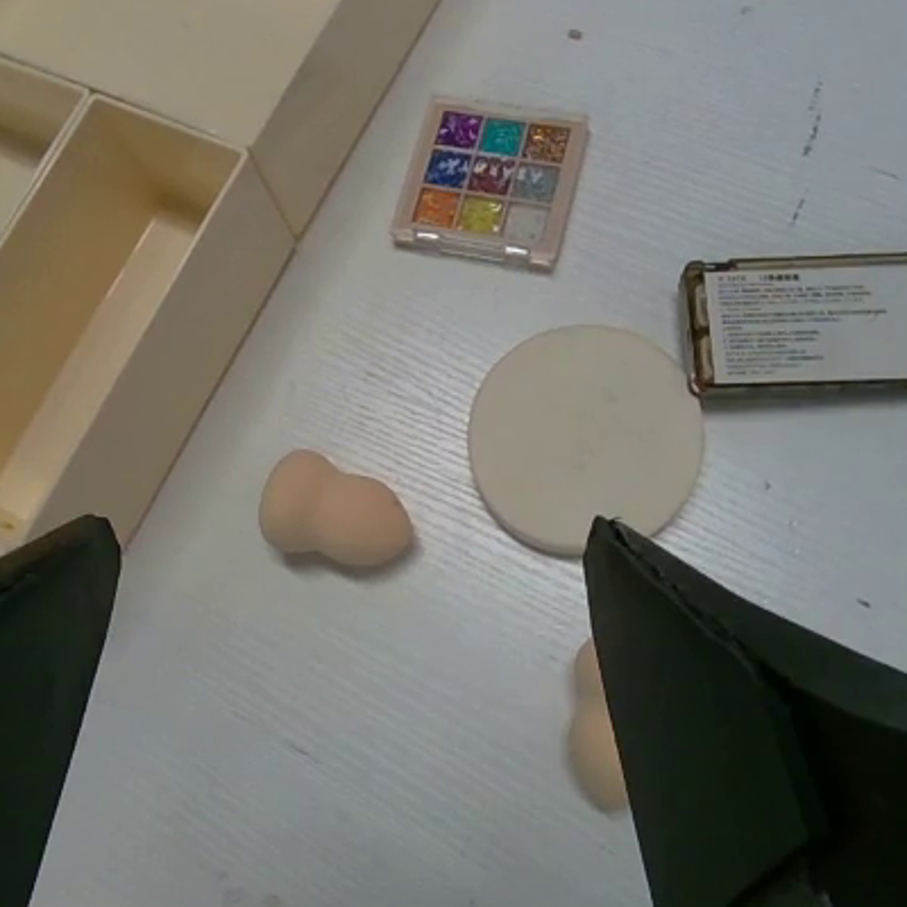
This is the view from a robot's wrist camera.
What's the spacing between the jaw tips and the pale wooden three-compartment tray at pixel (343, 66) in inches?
10.5 inches from the fingertips.
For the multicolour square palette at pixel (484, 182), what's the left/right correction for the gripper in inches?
Probably 1.8 inches right.
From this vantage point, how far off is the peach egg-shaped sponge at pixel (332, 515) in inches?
It's 12.6 inches away.
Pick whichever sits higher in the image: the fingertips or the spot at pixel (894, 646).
The fingertips are higher in the image.
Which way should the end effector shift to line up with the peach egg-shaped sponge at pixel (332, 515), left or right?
left
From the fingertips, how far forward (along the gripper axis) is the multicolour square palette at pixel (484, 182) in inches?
Around 9.5 inches to go.
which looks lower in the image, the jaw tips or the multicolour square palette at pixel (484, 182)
The jaw tips are lower in the image.
